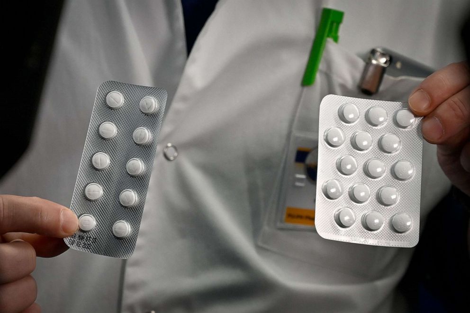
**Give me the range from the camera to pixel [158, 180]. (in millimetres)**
Approximately 316 mm.

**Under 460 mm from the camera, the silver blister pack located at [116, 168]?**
Yes.

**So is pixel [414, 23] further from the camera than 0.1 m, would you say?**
Yes.

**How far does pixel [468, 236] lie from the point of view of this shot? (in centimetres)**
I'd estimate 31.7 cm.

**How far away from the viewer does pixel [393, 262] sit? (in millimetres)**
Depth: 334 mm.

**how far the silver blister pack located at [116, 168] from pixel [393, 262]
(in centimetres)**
~19.8 cm

